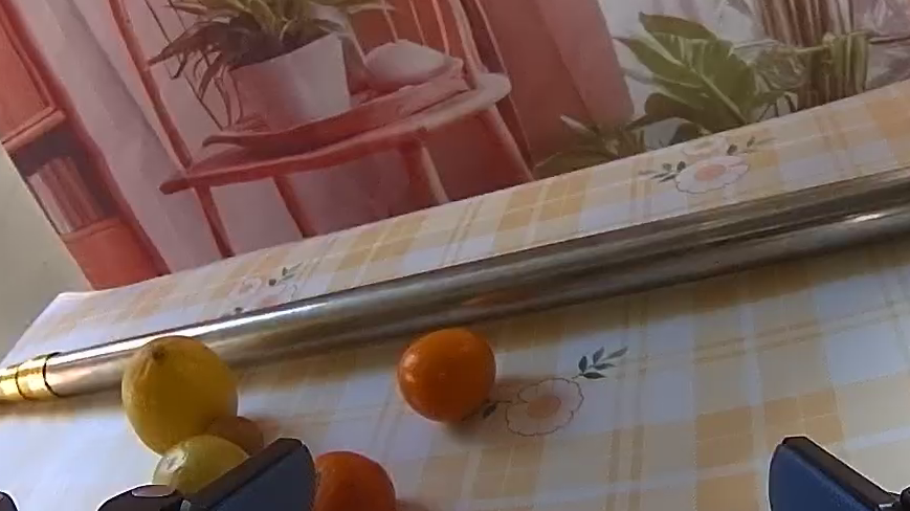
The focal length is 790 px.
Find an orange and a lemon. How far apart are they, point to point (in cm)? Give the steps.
Orange: pixel (446, 374), depth ~ 29.8 cm
Lemon: pixel (196, 459), depth ~ 28.0 cm
Difference across the image ~ 10.5 cm
Depth difference = 29.8 - 28.0 = 1.8 cm
Straight-line distance = sqrt(difference across the image**2 + depth difference**2) = sqrt(10.5**2 + 1.8**2) = 10.7 cm
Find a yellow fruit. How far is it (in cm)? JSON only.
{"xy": [178, 389], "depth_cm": 31.8}
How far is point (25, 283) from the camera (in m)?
1.19
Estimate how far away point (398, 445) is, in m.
0.31
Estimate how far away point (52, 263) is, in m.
1.21
